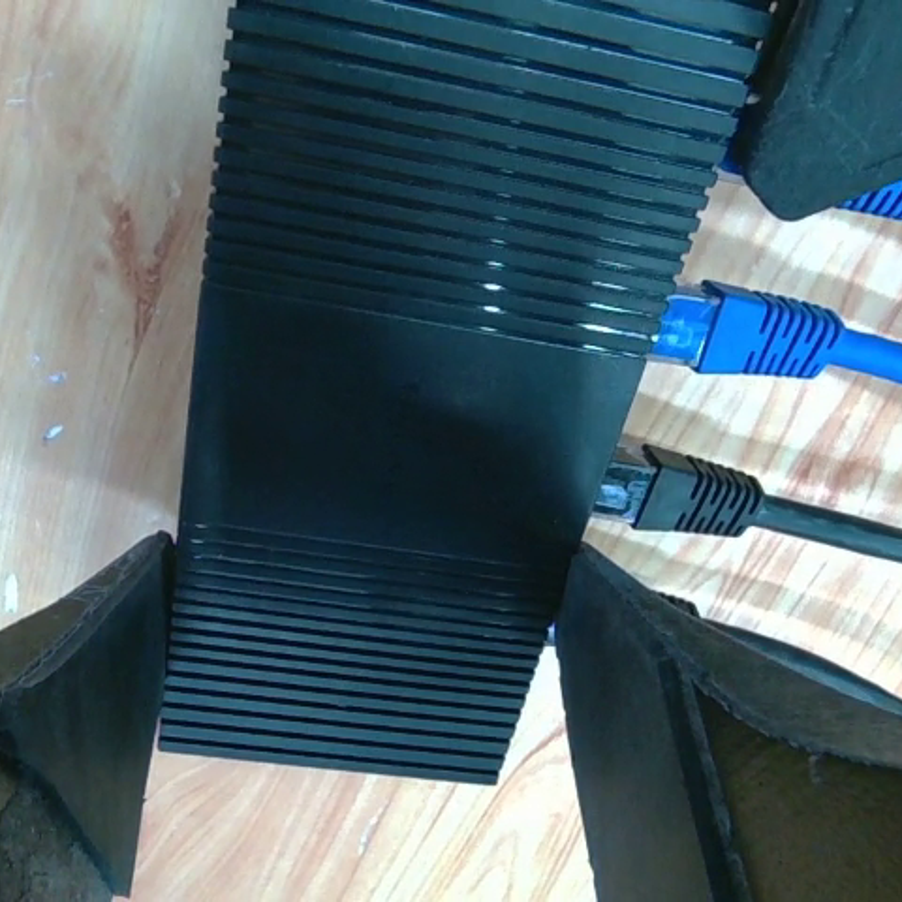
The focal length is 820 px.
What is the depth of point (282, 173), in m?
0.107
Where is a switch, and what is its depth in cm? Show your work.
Location: (410, 376)
Edge pixels: (196, 351), (634, 394)
Span in pixels = sqrt((634 - 196)^2 + (394 - 351)^2) = 440 px
Real span ≈ 6.5 cm
Depth = focal length * real span / span in pixels = 820 * 6.5 / 440 = 12.1 cm
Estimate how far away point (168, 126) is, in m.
0.132
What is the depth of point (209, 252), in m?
0.112
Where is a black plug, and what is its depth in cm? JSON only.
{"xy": [683, 498], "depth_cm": 14.2}
